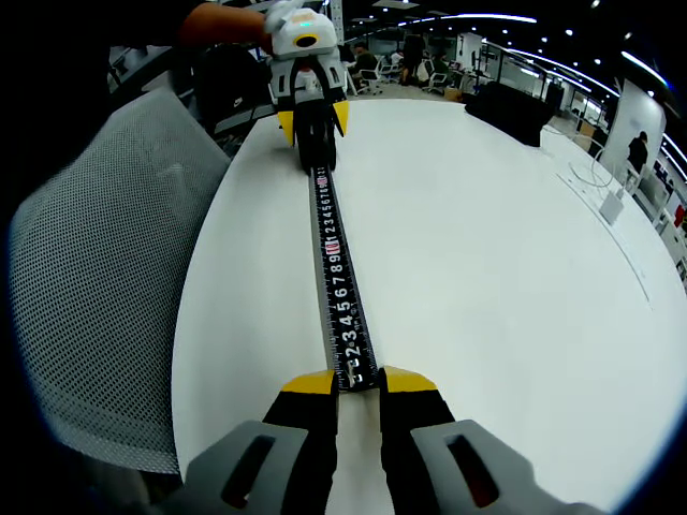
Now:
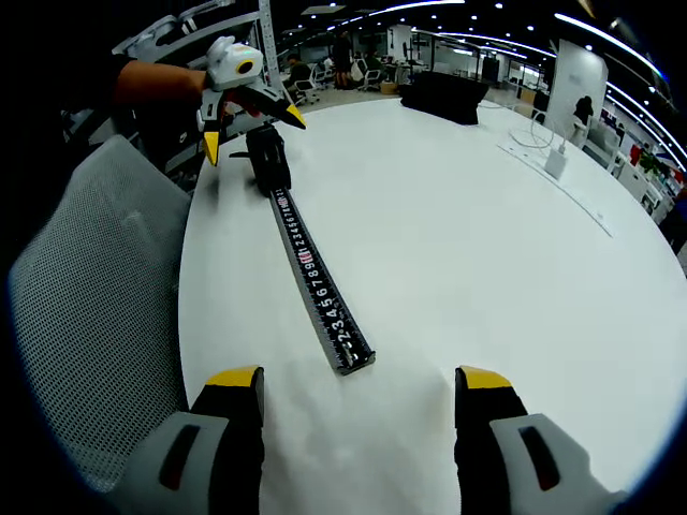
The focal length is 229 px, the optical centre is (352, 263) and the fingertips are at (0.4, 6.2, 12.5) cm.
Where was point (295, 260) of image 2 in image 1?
[320, 248]
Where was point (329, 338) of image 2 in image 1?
[335, 349]
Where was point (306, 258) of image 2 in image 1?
[333, 248]
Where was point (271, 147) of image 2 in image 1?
[319, 122]
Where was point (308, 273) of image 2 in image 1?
[331, 266]
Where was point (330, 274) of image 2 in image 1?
[354, 272]
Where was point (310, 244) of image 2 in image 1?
[341, 233]
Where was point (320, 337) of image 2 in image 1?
[326, 342]
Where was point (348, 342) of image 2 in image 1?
[355, 359]
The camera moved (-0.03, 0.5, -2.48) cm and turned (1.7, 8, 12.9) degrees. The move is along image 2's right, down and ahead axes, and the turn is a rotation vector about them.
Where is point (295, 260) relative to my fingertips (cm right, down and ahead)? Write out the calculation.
Same point in image 1: (320, 248)
Lens distortion: too large to triangulate
Depth by eye ≈ 19.5 cm
Right of the camera = (x − centre x) × depth ÷ focal length = (295 − 352) × 19.5 ÷ 229 = -4.9 cm
Down from the camera = (y − centre y) × depth ÷ focal length = (260 − 263) × 19.5 ÷ 229 = -0.3 cm
From the fingertips = (right, down, depth) − fingertips = (-4.9, -0.3, 19.5) − (0.4, 6.2, 12.5) = (-5.3, -6.5, 7.0) cm
Between the fingers? no
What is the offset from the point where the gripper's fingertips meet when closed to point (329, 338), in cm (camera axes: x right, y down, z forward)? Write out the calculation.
Same point in image 1: (335, 349)
Lens distortion: small
Without the rotation = (335, 349) rotated by (-1.7, -8, -12.9) degrees = (323, 363)
Disparity in y = 363 − 338 = 25 px
Pixels from centre = 363 − 263 = 100 px
Depth = (focal length × move down − pixels from centre × move ahead) ÷ disparity = (229 × 0.5 − 100 × (-2.48)) ÷ 25 = (114.5 − (-248)) ÷ 25 = 362.5 ÷ 25 = 14.5 cm
Right of the camera ≈ -1.5 cm
Down from the camera ≈ 5.0 cm
From the fingertips = (right, down, depth) − fingertips = (-1.5, 5.0, 14.5) − (0.4, 6.2, 12.5) = (-1.9, -1.2, 2.0) cm
Between the fingers? no
